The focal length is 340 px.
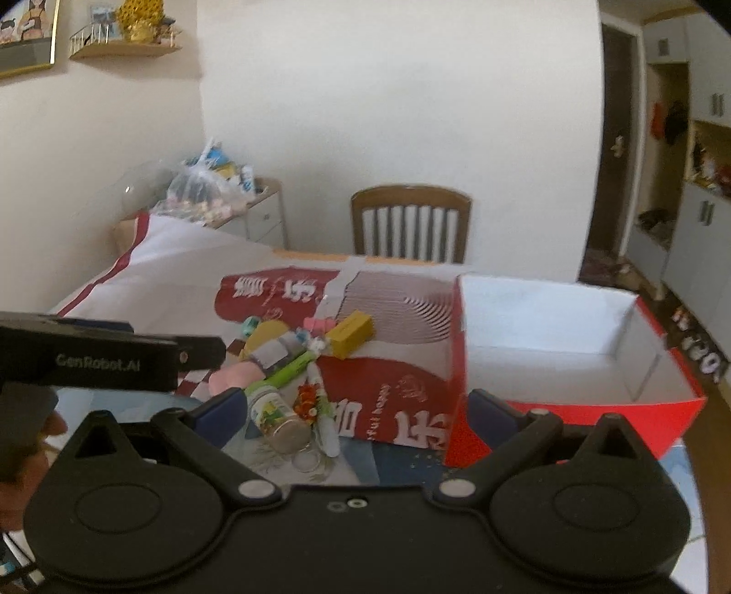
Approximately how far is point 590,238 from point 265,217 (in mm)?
2771

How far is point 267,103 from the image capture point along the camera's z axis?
114.6 centimetres

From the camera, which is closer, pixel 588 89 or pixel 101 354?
pixel 101 354

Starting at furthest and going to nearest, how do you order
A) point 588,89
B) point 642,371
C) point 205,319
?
point 588,89 > point 205,319 > point 642,371

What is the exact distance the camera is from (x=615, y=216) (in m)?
2.320

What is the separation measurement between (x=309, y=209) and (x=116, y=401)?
113.1 centimetres

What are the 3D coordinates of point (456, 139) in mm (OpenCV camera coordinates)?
(360, -630, 1091)

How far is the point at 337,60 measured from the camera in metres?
1.011

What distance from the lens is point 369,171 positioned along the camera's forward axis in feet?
4.028

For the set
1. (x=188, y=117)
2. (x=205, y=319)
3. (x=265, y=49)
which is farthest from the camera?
(x=188, y=117)

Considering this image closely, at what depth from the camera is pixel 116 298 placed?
0.633 meters

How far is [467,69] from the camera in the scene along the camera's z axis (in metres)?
0.936

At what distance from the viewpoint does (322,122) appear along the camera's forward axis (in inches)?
45.62

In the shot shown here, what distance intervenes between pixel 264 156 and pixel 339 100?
39.2 centimetres

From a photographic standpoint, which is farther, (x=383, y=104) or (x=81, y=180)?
(x=383, y=104)

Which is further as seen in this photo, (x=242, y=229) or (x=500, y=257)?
(x=500, y=257)

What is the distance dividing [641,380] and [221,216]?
1.089 meters

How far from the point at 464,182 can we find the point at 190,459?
129.8 centimetres

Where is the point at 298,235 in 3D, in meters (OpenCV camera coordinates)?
(-0.260, -0.333, 1.437)

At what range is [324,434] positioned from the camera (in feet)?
1.104

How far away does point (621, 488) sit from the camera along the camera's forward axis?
0.046 metres

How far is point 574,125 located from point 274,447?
4.463 ft

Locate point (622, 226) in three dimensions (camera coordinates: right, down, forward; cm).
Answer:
(234.1, -76.2, 227.6)
